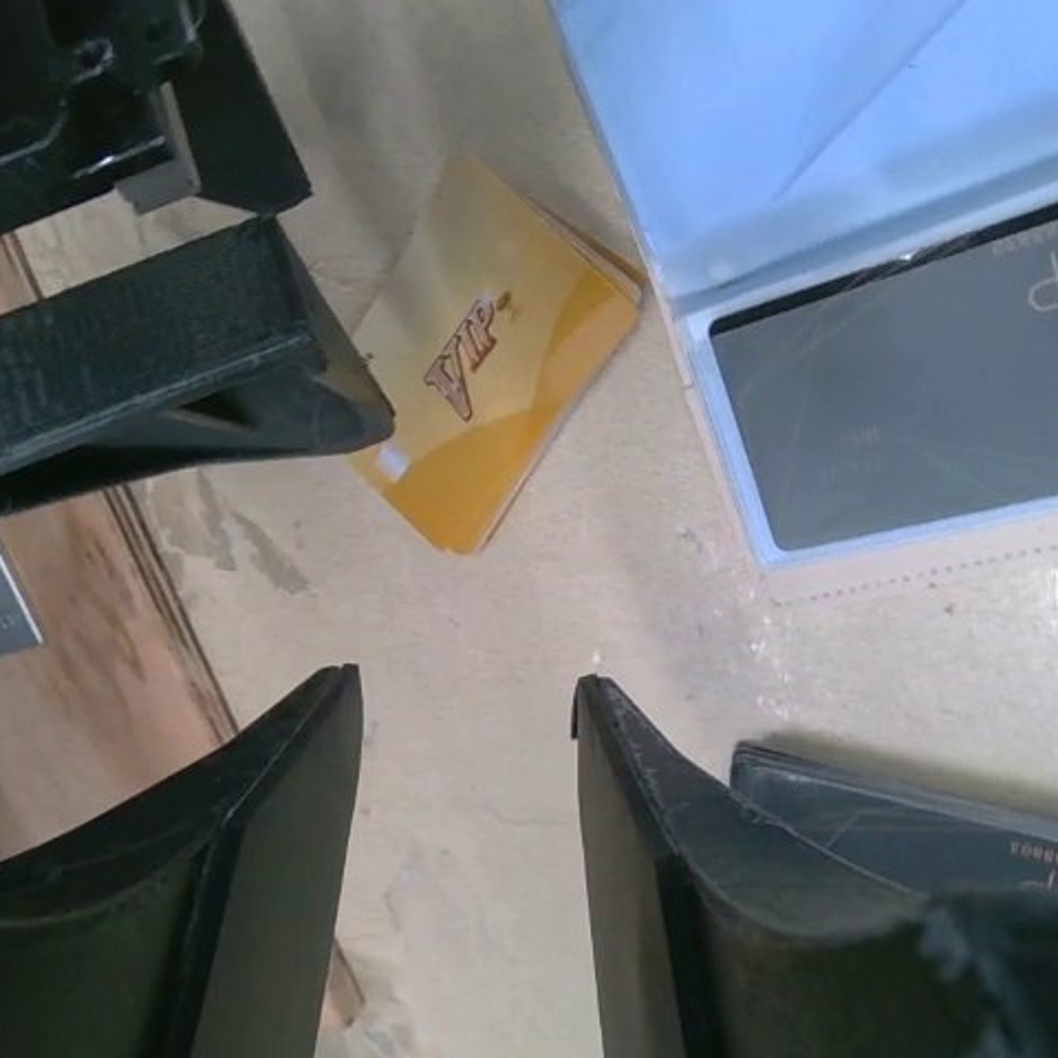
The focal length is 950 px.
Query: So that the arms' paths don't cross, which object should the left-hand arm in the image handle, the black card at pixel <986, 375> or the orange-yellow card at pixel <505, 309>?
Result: the orange-yellow card
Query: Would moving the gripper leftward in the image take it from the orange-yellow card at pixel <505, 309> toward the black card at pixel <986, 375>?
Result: no
